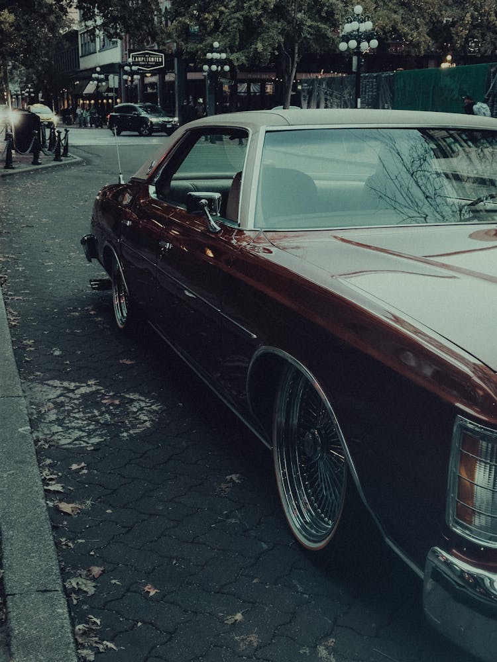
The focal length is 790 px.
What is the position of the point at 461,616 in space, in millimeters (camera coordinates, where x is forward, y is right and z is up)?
(1959, 530, -711)

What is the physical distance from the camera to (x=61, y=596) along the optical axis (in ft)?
9.09

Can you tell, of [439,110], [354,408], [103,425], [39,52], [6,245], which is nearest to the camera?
[354,408]

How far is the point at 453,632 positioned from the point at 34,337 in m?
4.71

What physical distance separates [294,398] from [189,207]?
1.30 m

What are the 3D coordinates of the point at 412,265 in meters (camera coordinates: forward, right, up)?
(2.73, 0.57, 0.23)

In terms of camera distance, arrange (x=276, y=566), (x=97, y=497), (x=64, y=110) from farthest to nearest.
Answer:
(x=64, y=110)
(x=97, y=497)
(x=276, y=566)

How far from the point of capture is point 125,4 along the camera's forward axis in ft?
72.3

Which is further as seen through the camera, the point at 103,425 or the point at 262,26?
the point at 262,26

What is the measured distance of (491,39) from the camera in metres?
43.6

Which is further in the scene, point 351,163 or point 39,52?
point 39,52

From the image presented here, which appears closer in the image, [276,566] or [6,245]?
[276,566]

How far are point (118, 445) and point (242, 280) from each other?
1405mm

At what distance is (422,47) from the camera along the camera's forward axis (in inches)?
1704

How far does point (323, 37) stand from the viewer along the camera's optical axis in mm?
41812

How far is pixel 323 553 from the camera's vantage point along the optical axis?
285 cm

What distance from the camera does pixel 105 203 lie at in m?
5.90

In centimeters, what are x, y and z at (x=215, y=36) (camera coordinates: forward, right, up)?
(4244, -180, 1587)

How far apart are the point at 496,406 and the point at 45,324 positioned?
16.9 feet

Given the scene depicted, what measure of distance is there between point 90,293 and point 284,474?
4.75 metres

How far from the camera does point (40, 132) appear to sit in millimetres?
26406

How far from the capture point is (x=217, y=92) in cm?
5247

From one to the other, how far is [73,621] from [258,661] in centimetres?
66
